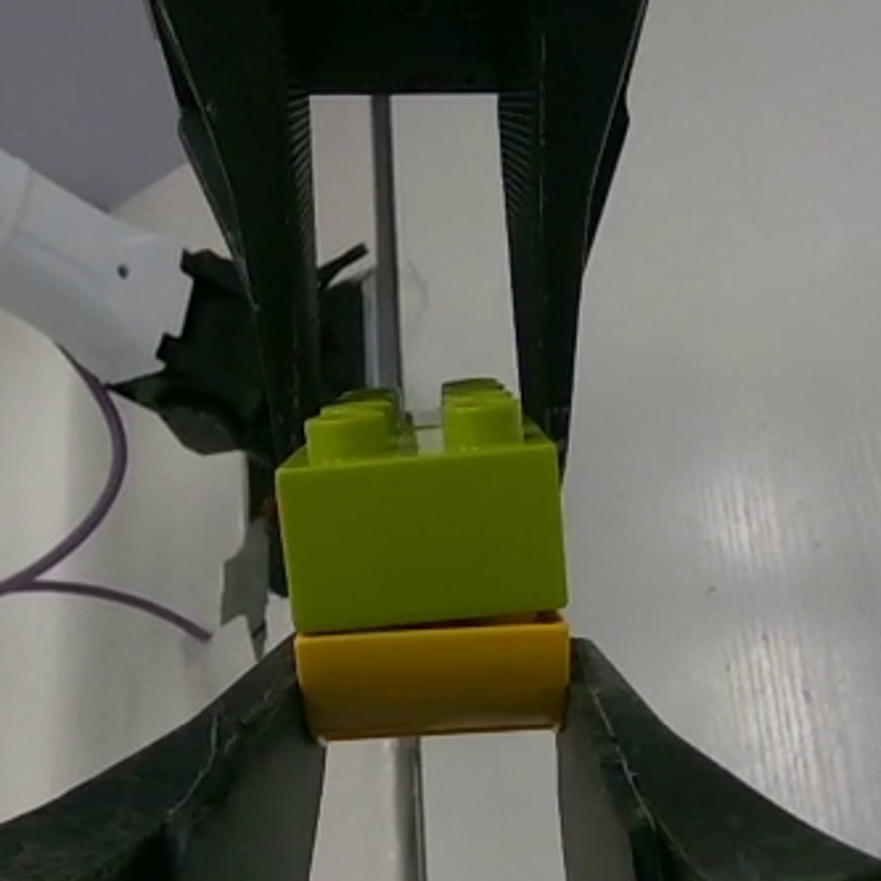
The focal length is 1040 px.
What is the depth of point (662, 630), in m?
0.474
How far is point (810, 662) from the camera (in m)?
0.431
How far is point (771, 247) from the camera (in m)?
0.507
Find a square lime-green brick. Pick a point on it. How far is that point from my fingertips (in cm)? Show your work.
Where the fingertips would meet: at (441, 658), depth ~ 14.9 cm
Square lime-green brick: at (414, 527), depth ~ 11.8 cm
Ahead = object depth - fingertip depth = 11.8 - 14.9 = -3.1 cm
Right of the fingertips ~ -0.2 cm
Down from the fingertips ~ -1.9 cm
Total distance = sqrt(ahead**2 + right**2 + down**2) = sqrt((-3.1)**2 + (-0.2)**2 + (-1.9)**2) = 3.6 cm
